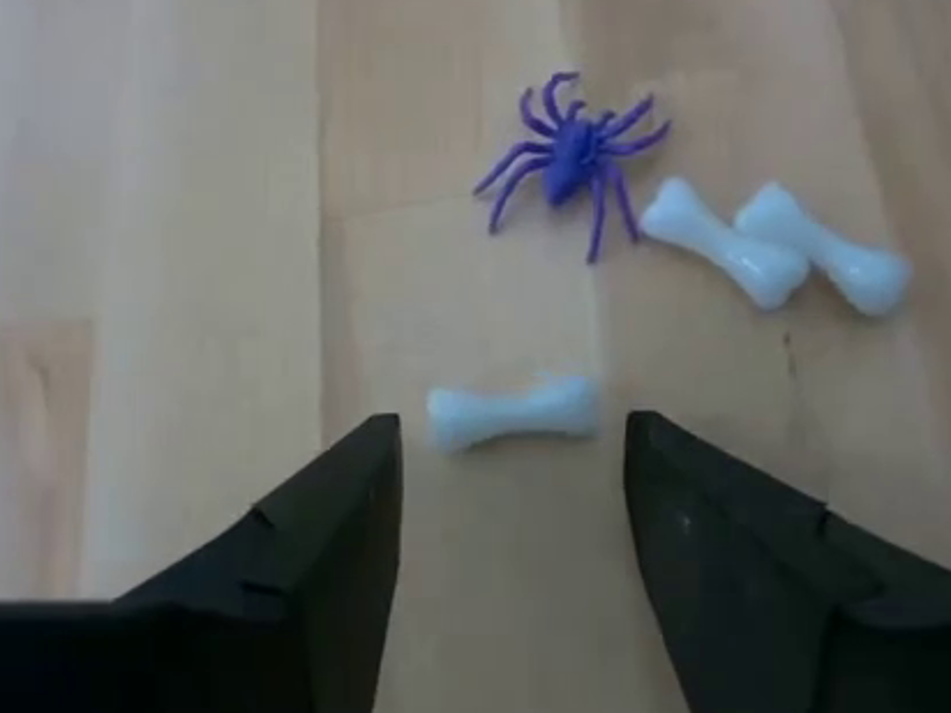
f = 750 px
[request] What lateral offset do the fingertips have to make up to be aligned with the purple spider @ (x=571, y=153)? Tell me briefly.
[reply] 1.0 centimeters right or so.
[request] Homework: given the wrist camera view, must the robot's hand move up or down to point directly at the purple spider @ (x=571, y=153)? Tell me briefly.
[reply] Up, as the camera sees it.
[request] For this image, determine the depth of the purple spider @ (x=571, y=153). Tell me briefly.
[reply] Somewhere near 12.0 centimeters.
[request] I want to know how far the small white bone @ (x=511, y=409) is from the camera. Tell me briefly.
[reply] It's roughly 11.2 centimeters from the lens.
